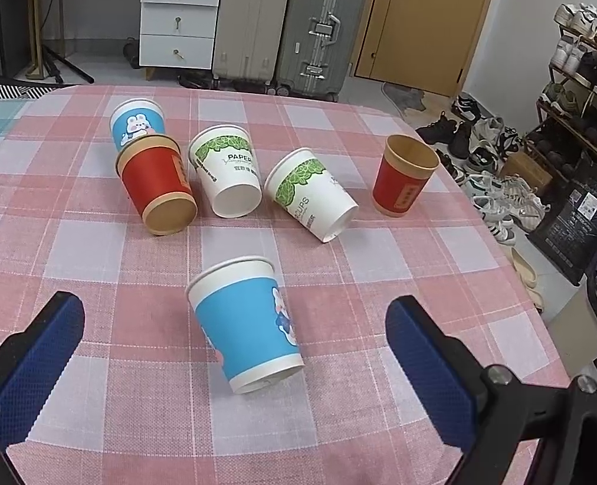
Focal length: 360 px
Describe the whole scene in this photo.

Several patterned paper cups in blue, red and brown, and white and green sit on a table covered with a pink and white checked cloth. Two dark gripper fingers with blue inner pads reach in from the sides. In the background are a white drawer unit, suitcases, a wooden door and many shoes on the floor and a rack.

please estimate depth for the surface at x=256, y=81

The image puts the surface at x=256, y=81 at a depth of 63.8 inches.

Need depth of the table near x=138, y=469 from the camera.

Measured from the camera, the table near x=138, y=469 is 7.8 inches away.

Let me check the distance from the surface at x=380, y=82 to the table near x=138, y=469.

A straight line from the surface at x=380, y=82 to the table near x=138, y=469 would be 98.2 inches long.

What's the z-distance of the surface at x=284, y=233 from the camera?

In this image, the depth of the surface at x=284, y=233 is roughly 15.5 inches.

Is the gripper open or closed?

It is open.

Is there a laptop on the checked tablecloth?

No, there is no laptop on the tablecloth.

